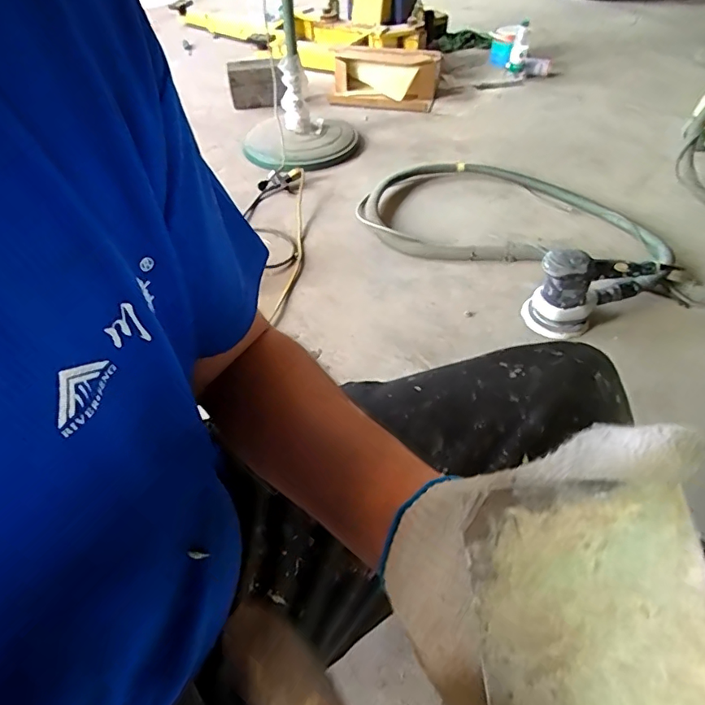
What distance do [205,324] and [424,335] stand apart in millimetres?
884

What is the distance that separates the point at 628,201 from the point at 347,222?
2.820 feet

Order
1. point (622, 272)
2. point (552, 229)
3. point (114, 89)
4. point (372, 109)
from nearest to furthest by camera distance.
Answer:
point (114, 89)
point (622, 272)
point (552, 229)
point (372, 109)

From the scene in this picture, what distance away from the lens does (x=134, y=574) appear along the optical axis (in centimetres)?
25.5

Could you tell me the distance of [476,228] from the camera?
1.382 metres

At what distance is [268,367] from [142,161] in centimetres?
16.5

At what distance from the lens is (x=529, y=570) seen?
174mm

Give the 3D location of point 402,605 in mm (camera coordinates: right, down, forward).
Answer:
(22, 111, 219)

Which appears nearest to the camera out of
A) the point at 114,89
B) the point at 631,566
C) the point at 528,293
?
the point at 631,566

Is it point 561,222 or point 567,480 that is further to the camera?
point 561,222

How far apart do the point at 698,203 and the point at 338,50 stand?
1.478 metres

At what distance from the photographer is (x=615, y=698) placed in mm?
154

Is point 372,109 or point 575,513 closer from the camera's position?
point 575,513

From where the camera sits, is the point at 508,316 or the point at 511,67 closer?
the point at 508,316

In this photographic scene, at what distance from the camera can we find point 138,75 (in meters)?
0.200

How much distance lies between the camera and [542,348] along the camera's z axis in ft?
1.383

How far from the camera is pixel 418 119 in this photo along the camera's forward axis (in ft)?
6.479

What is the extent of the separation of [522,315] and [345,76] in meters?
1.431

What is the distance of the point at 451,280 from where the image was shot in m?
1.269

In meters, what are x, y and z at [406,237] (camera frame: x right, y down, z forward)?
(0.148, -0.314, 1.333)

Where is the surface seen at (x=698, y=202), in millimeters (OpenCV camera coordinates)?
(993, -432, 1407)

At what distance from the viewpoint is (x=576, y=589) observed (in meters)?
0.166

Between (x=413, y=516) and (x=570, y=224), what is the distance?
1.397 m
